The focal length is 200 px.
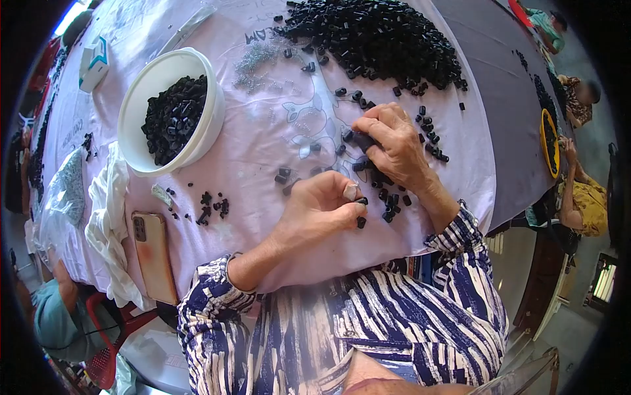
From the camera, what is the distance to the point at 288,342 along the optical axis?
21.2 cm

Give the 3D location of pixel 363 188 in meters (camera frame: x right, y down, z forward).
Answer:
(0.069, -0.020, 0.271)

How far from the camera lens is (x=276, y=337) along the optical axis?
9.01 inches

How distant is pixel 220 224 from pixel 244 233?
3.7 cm

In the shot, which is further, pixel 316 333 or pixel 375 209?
pixel 375 209

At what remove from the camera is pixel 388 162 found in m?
0.234

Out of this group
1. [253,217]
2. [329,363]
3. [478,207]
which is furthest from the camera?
[478,207]

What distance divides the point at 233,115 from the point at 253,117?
29mm

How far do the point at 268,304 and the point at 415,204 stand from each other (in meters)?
0.296

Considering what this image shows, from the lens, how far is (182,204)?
0.840 ft

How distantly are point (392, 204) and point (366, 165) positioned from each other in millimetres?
69

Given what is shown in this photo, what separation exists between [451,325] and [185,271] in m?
0.386

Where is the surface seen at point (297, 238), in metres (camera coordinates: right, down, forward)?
(-0.016, 0.037, 0.210)

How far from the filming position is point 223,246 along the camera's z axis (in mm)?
267

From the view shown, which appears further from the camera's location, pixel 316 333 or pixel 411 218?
pixel 411 218

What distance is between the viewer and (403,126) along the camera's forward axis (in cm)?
21.1

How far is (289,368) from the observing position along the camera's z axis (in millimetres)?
174

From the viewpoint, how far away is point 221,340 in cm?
19.7

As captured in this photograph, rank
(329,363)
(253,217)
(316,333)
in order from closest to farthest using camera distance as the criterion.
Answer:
(329,363) → (316,333) → (253,217)

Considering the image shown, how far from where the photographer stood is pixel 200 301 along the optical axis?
217 millimetres

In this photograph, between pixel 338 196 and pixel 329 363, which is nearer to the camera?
pixel 329 363

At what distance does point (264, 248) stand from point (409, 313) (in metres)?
0.205

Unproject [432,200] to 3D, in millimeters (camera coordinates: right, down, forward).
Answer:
(161, -3, 237)
